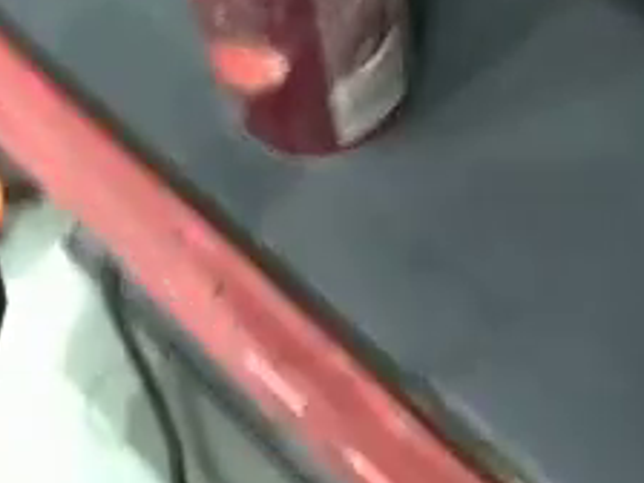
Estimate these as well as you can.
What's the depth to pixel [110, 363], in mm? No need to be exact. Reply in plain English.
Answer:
The image puts pixel [110, 363] at a depth of 1292 mm.
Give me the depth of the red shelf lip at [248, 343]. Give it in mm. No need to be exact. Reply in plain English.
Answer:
Measured from the camera, the red shelf lip at [248, 343] is 321 mm away.
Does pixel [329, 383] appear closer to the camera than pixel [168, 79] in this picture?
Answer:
yes
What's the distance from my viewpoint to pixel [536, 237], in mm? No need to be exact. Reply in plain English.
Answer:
Along the camera's viewing axis, pixel [536, 237] is 303 mm out.
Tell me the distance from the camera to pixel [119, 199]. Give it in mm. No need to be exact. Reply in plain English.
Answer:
The depth at pixel [119, 199] is 349 mm.
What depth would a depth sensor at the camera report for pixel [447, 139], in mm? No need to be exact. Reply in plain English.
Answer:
Judging by eye, pixel [447, 139] is 320 mm from the camera.
